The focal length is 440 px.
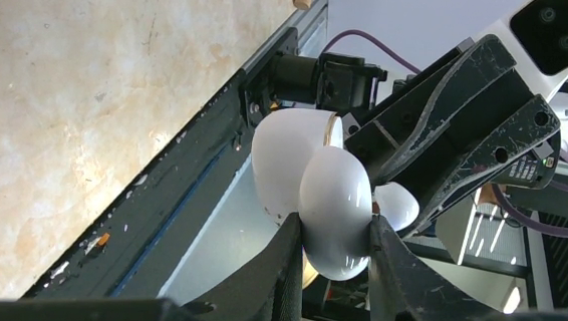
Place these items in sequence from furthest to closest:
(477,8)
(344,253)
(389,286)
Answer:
(477,8)
(344,253)
(389,286)

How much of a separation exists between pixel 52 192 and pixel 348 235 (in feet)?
0.730

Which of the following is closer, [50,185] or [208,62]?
[50,185]

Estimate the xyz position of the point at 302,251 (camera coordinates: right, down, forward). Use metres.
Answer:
(0.006, 0.027, 0.131)

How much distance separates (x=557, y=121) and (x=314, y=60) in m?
0.393

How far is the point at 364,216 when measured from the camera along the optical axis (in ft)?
0.424

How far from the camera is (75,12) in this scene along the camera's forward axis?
0.272 meters

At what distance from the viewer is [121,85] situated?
1.064 feet

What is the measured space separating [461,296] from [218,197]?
1.464ft

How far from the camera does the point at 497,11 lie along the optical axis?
2.365ft

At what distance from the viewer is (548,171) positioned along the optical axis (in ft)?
0.944

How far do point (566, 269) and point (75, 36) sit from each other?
4099 mm

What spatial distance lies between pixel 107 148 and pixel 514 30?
10.92 inches

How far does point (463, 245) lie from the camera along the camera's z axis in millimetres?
1136

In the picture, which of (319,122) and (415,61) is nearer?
(319,122)

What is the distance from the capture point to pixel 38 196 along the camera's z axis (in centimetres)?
27.2

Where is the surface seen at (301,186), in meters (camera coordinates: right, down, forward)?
(0.006, 0.008, 0.130)

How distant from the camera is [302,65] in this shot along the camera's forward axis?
570 mm

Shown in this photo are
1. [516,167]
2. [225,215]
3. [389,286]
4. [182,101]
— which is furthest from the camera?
[225,215]

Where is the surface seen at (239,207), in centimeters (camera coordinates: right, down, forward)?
(-5.6, 6.1, 57.9)

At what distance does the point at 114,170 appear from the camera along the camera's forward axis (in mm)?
336

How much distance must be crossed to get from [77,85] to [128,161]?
0.080m

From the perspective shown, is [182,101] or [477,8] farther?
[477,8]
